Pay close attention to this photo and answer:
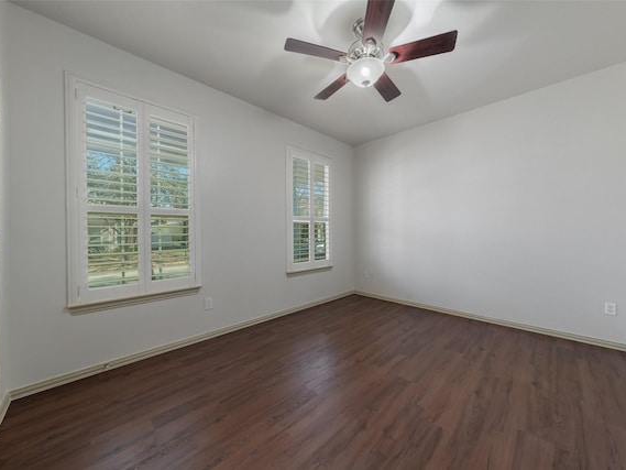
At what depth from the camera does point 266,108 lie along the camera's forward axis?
333 cm

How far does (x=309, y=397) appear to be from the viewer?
1.81 m

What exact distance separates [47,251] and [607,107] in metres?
5.12

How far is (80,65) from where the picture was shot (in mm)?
2178

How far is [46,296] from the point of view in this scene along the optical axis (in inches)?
80.4

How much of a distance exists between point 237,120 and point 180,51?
86 cm

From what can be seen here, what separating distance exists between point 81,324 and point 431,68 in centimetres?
382

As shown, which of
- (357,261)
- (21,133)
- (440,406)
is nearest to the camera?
(440,406)

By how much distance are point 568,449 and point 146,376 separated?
2.86 m

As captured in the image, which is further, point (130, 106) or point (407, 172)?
point (407, 172)

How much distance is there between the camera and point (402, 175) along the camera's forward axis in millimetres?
4019

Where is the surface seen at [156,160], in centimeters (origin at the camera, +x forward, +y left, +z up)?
(253, 148, 71)

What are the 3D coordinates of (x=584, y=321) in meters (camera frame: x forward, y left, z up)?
(2.48, -2.85, -0.91)

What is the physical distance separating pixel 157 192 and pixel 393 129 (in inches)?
130

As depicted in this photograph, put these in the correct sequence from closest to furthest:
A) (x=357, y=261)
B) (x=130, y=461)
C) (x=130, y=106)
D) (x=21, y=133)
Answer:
1. (x=130, y=461)
2. (x=21, y=133)
3. (x=130, y=106)
4. (x=357, y=261)

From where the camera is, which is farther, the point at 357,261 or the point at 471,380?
the point at 357,261

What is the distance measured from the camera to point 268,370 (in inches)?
86.4

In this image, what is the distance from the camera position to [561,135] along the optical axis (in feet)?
8.51

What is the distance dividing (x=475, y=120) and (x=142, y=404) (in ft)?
14.7

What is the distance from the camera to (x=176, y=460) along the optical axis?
1.36 metres

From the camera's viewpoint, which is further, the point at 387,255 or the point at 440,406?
the point at 387,255

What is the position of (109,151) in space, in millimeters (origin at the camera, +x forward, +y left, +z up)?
(2278, 1715, 711)

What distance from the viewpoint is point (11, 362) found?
1.91 metres
